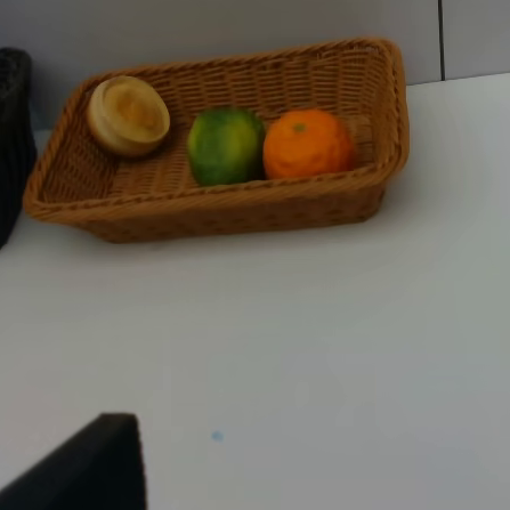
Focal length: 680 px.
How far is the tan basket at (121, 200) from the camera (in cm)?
54.6
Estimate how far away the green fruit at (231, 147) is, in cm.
54.4
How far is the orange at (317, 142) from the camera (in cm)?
53.9
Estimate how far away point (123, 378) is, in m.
0.482
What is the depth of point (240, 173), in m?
0.542
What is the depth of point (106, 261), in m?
0.566
